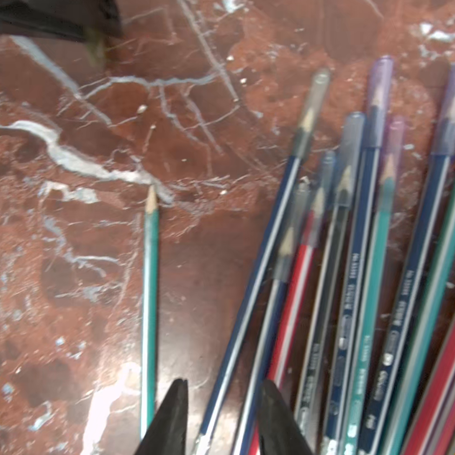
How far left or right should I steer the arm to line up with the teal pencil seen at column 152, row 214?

That's 1.5 inches left.

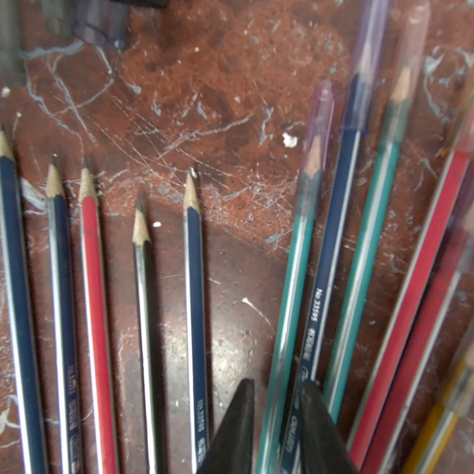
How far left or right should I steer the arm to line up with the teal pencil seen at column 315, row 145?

That's 0.6 inches right.

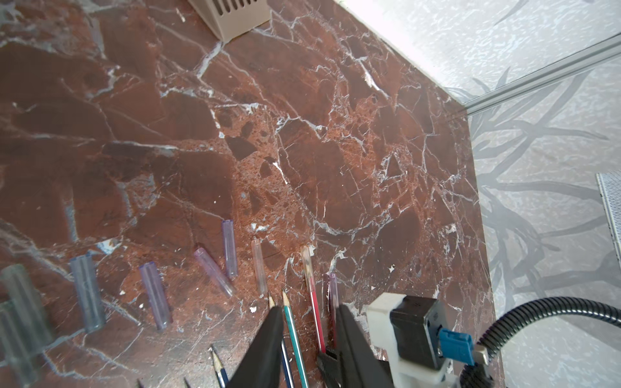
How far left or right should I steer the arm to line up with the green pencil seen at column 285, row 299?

That's 0.9 inches left.

